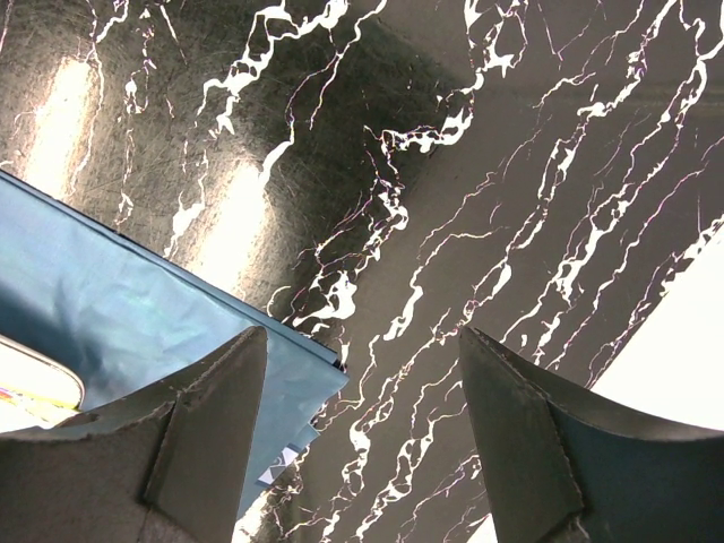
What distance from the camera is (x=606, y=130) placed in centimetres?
32.3

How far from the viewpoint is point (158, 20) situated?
0.840 feet

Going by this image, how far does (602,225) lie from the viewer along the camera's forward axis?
352 millimetres

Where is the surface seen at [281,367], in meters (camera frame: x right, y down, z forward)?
(-0.068, 0.072, 0.354)

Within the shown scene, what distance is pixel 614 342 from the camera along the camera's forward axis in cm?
40.0

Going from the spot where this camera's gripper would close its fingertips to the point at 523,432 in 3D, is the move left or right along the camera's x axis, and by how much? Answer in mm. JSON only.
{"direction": "right", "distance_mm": 33}

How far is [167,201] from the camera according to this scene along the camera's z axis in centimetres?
29.5

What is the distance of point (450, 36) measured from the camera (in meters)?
0.283

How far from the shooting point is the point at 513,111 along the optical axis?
12.09 inches

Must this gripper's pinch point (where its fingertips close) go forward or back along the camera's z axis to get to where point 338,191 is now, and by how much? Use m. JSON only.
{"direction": "forward", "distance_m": 0.161}

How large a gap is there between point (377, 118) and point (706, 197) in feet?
0.918

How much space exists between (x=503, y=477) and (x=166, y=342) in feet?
0.960

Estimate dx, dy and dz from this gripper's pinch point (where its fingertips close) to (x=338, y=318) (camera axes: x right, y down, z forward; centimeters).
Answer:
(-2.0, 1.4, 19.9)

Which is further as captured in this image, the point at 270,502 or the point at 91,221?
the point at 270,502

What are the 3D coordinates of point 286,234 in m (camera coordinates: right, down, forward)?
(-0.057, -0.030, 0.316)

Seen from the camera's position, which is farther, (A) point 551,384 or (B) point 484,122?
(B) point 484,122

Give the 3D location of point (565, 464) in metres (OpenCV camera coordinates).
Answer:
(0.032, 0.030, 0.071)

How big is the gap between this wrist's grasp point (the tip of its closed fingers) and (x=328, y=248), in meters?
0.182

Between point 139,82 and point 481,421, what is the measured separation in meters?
0.273

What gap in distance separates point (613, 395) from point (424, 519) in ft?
0.741

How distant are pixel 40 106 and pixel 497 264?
0.325m

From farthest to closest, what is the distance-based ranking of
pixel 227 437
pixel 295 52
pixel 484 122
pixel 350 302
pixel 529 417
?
pixel 350 302
pixel 484 122
pixel 295 52
pixel 227 437
pixel 529 417

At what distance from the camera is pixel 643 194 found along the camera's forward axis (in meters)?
0.347

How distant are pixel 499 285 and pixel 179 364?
0.260 meters

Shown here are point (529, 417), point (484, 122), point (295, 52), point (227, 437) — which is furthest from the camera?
point (484, 122)

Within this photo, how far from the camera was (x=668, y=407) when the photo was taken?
0.397 meters

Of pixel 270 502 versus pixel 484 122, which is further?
pixel 270 502
